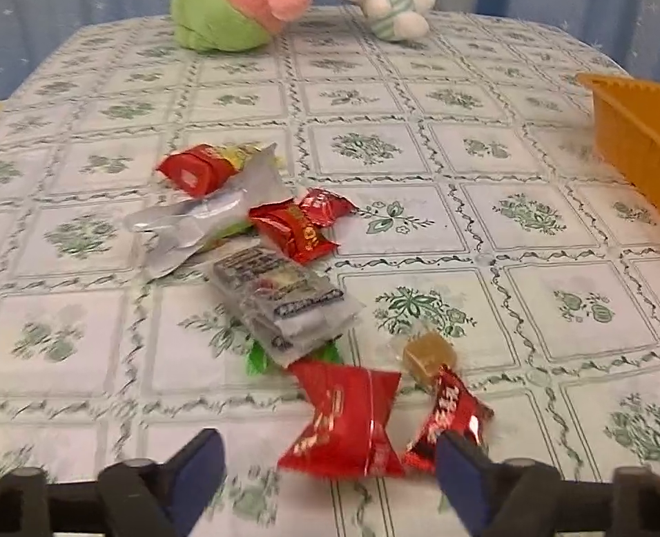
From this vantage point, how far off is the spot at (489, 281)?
About 285 millimetres from the camera.
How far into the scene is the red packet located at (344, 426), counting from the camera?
Maybe 182 millimetres.
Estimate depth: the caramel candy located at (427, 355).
229 millimetres from the camera.
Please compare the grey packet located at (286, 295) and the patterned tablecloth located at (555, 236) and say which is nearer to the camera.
I'd say the grey packet.
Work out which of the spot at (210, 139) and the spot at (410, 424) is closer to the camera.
The spot at (410, 424), by the look of it.
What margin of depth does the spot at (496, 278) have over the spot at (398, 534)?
By about 108 millimetres.
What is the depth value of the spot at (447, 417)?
Around 199 millimetres.
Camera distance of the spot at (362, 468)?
Estimated at 177 millimetres.
